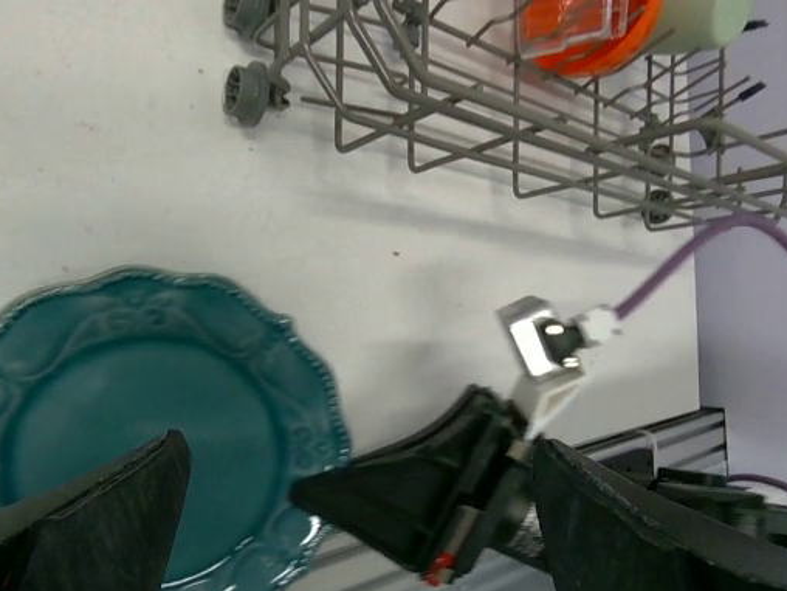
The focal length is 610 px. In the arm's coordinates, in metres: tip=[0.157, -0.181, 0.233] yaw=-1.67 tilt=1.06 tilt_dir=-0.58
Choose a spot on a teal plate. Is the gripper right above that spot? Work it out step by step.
Teal plate: at (85, 371)
Where the gripper would land: (120, 409)
Error right in the picture ≈ -0.016 m
Error up in the picture ≈ 0.019 m
Picture right, in the arm's axes = (cos(yaw), sin(yaw)) = (cos(-1.67), sin(-1.67)) = (-0.099, -0.995)
Picture up, in the arm's axes = (-sin(yaw), cos(yaw)) = (0.995, -0.099)
Move = error right × picture right + error up × picture up = -0.016 × (-0.099, -0.995) + 0.019 × (0.995, -0.099) = (0.020, 0.014) m
Target = tip + move = (0.157, -0.181) + (0.020, 0.014) = (0.177, -0.167) m
Distance to move = √(0.020² + 0.014²) = 0.024 m
Lined up (within 0.02 m)? 0.024 ≥ 0.02, so no
